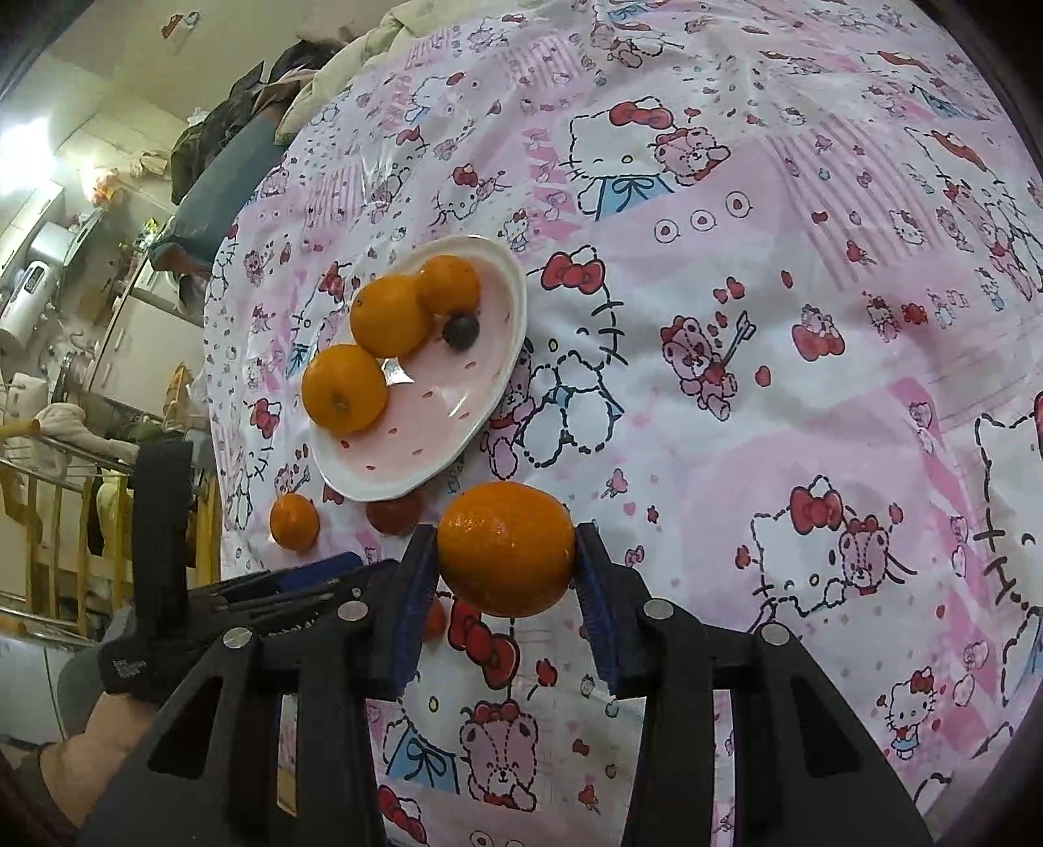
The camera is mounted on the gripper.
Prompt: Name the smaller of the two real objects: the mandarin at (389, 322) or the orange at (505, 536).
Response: the orange

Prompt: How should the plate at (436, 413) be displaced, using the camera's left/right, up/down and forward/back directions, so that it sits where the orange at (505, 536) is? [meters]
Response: right 0.045 m, down 0.040 m and back 0.154 m

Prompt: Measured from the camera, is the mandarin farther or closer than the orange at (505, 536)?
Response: farther

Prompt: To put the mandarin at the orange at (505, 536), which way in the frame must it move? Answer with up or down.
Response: down

